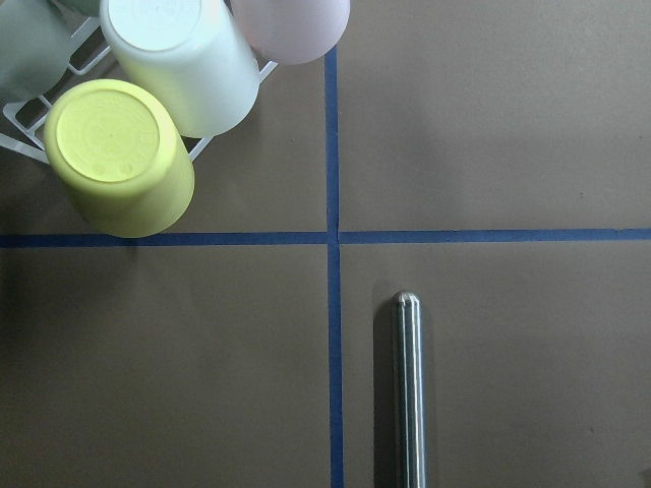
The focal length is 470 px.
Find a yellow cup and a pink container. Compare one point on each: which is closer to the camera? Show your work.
Yellow cup: at (116, 151), depth ≈ 21.7 cm
Pink container: at (290, 31), depth ≈ 27.1 cm
Comparison: 21.7 < 27.1
Closer: yellow cup
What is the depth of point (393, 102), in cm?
38.4
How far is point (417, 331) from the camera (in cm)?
36.1
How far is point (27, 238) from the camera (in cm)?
36.4
